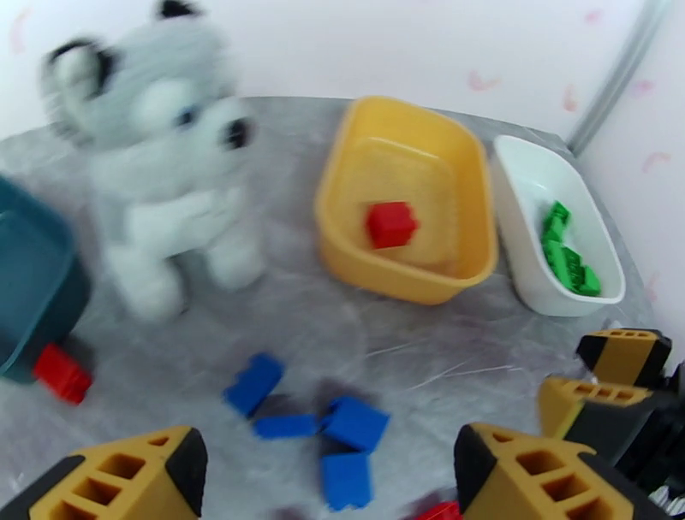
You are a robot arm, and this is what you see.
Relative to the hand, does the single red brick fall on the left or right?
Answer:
right
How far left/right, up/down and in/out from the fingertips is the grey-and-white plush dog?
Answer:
left: 0.088 m, up: 0.052 m and forward: 0.112 m
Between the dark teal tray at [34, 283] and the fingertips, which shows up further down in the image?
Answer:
the fingertips
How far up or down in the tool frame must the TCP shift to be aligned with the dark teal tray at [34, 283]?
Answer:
down: 0.049 m
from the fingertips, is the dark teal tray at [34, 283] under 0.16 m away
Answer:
no
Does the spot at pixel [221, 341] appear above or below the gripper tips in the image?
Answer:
above
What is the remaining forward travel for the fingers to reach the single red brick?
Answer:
0.254 m
